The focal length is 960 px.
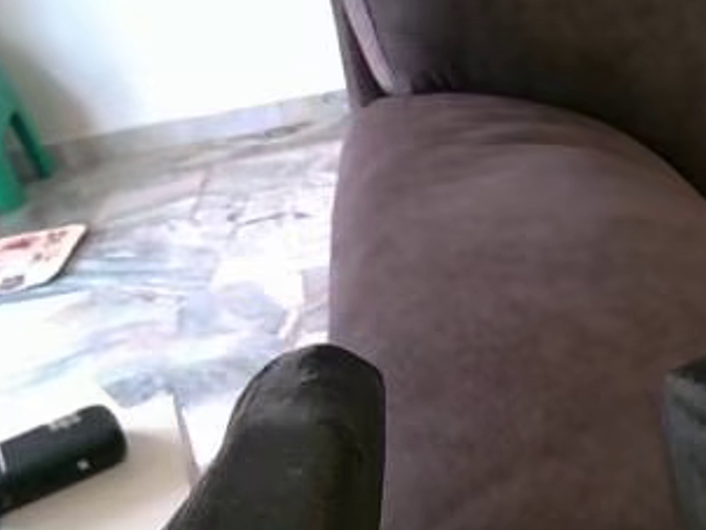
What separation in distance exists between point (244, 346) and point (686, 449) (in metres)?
1.592

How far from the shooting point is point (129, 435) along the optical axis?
80.7 centimetres

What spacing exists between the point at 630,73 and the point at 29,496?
56.7 cm

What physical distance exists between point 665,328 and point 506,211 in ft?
0.501

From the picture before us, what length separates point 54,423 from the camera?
790 mm

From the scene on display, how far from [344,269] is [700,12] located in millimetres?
393

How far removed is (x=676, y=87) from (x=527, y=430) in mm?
511

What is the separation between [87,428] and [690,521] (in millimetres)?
737

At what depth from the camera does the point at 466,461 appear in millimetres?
297

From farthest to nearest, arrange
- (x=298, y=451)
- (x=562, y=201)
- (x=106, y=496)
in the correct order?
1. (x=106, y=496)
2. (x=562, y=201)
3. (x=298, y=451)

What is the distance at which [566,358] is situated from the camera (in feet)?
1.067

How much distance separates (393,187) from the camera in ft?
1.905

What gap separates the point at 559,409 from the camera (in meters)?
0.301

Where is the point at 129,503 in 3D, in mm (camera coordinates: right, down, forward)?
(-167, 180, 719)

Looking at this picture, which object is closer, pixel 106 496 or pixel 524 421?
pixel 524 421

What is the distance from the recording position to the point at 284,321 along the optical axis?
1.721 metres

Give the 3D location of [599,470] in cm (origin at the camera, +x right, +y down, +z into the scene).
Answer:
(7.3, 6.1, 27.1)

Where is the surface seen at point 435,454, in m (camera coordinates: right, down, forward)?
(0.028, 0.063, 0.309)

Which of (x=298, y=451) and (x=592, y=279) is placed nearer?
(x=298, y=451)

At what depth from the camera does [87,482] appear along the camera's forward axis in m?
0.753

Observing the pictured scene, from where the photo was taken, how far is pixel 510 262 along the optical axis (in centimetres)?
40.9

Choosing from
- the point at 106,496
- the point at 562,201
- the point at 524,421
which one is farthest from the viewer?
the point at 106,496
